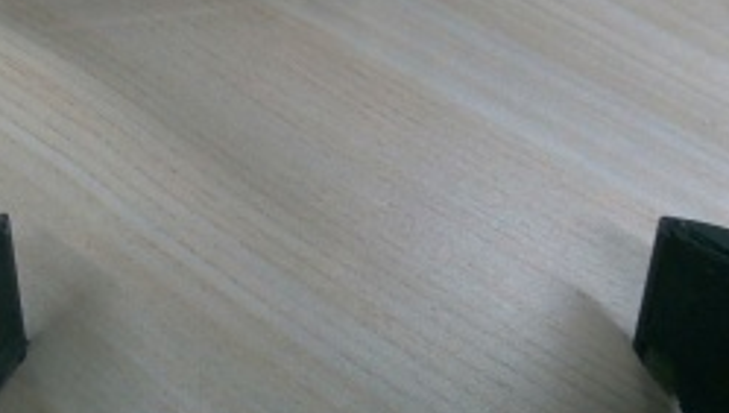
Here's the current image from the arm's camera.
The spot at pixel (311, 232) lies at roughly 107 millimetres from the camera.
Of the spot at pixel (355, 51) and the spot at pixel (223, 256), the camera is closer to the spot at pixel (223, 256).
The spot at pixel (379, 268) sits 106 millimetres from the camera.
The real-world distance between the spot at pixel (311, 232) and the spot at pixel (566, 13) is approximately 71 millimetres.
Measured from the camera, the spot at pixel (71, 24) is 119 millimetres away.
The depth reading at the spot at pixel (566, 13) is 135 millimetres.
